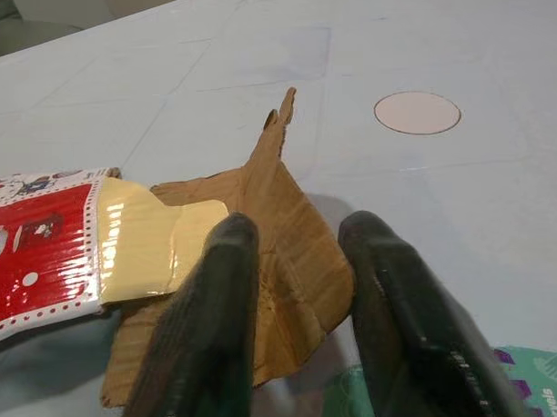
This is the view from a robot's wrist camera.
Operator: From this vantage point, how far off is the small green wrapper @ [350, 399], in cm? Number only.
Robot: 10.3
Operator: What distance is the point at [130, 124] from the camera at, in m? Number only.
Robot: 0.244
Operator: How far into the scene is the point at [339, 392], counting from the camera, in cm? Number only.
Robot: 10.6
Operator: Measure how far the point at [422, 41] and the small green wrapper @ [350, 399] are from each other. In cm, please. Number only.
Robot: 27.9
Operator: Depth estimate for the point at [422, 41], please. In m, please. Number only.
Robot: 0.290
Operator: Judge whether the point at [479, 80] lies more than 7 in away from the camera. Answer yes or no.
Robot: Yes.
